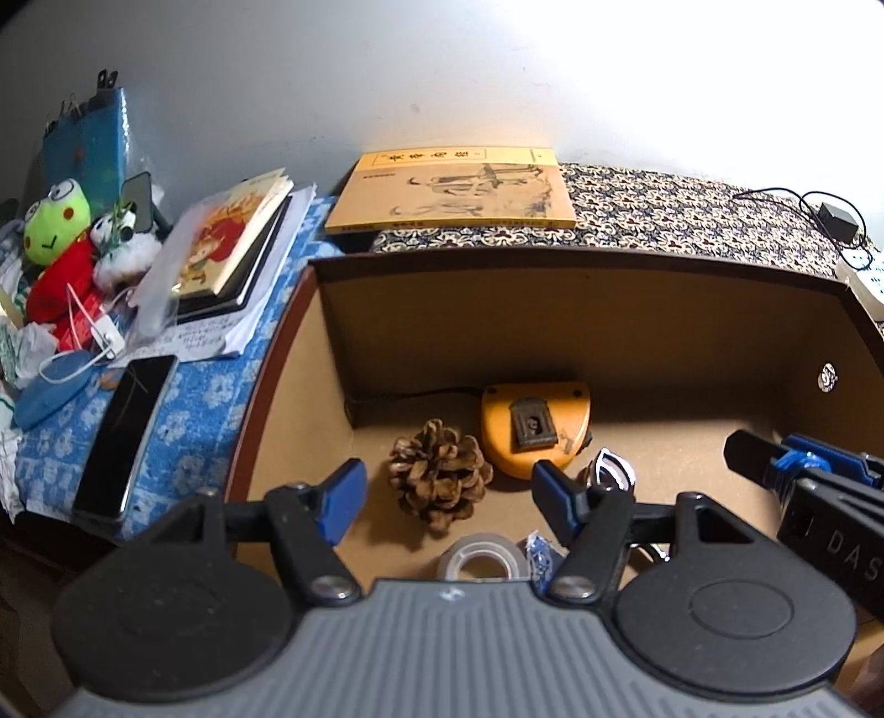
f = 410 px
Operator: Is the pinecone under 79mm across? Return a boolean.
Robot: True
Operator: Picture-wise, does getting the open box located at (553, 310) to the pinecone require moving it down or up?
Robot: Down
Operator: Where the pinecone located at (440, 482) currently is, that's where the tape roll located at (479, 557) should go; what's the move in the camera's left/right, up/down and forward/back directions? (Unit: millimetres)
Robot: Left: 19mm / up: 41mm / back: 3mm
